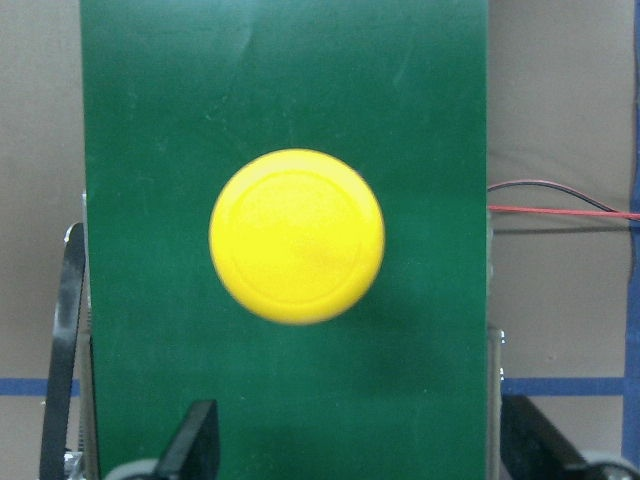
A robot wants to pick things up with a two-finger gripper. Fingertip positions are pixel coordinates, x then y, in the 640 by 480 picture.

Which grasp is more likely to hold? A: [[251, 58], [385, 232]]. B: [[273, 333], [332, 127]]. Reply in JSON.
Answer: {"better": "B", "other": "finger_hits_object"}

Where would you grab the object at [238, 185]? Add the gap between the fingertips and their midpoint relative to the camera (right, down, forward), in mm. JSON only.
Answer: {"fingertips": [[236, 144], [366, 318]], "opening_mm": 74, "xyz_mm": [-7, -3, 159]}

